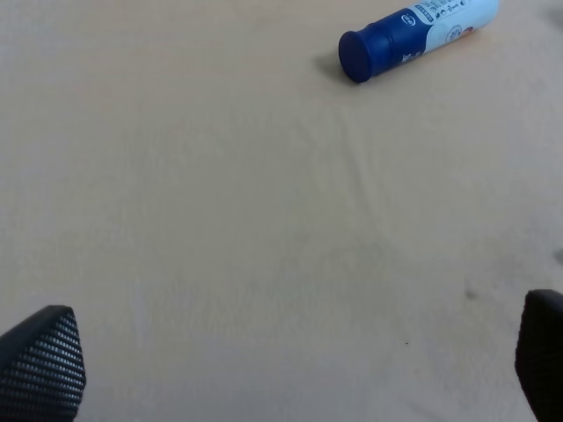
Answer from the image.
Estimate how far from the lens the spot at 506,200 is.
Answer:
I'd estimate 17.8 in.
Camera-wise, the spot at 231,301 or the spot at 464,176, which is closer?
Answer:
The spot at 231,301 is closer to the camera.
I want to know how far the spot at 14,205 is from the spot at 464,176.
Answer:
Roughly 14.6 in.
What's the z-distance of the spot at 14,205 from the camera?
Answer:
Depth: 17.0 in.
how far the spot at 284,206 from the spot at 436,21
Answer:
Roughly 9.5 in in a straight line.
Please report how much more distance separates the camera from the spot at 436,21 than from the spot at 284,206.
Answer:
By about 2.9 in.
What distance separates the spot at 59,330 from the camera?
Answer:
Close to 4.3 in.
